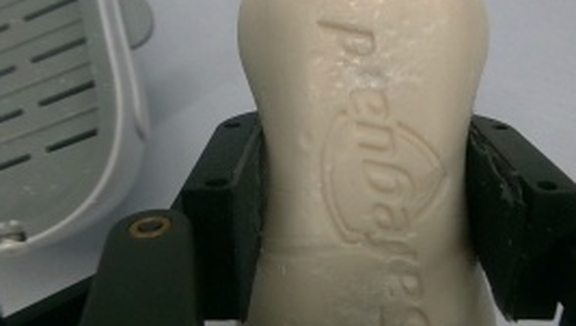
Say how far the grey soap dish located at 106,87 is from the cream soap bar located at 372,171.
Approx. 0.102 meters.
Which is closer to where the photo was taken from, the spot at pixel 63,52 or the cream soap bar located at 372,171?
The cream soap bar located at 372,171.
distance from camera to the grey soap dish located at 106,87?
Approx. 0.148 meters.
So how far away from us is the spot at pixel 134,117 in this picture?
Approx. 0.155 meters.
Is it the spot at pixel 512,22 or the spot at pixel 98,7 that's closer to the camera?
The spot at pixel 98,7.
